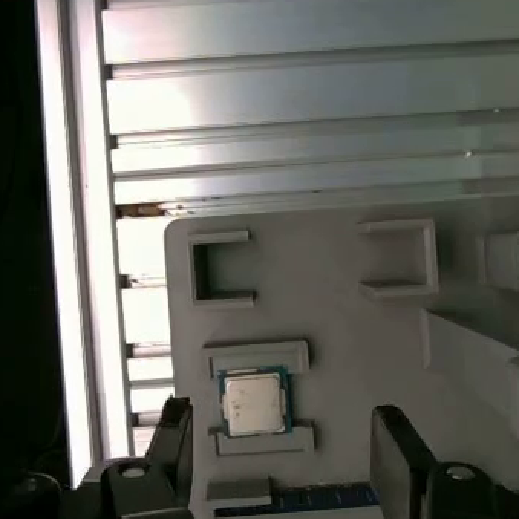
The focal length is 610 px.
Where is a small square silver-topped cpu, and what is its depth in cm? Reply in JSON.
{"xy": [251, 397], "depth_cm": 33.0}
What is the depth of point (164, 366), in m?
0.348
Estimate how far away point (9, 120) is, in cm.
117.6
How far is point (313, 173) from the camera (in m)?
0.349
